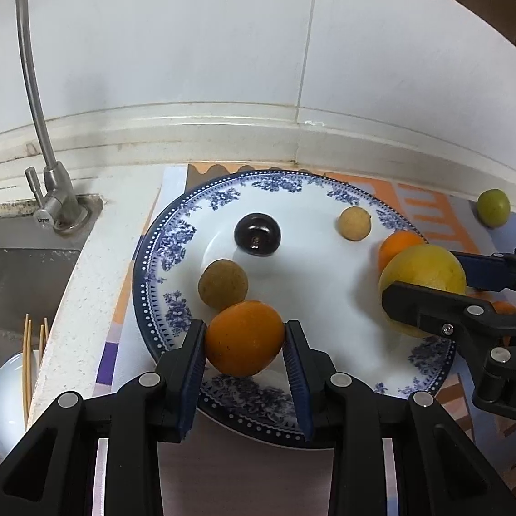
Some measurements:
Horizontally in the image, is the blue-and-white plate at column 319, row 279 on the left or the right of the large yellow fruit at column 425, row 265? Left.
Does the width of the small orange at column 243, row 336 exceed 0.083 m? No.
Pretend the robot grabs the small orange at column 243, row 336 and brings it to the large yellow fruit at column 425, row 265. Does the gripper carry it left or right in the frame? Right.
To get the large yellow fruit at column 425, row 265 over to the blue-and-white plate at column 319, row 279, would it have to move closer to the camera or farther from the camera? Farther.
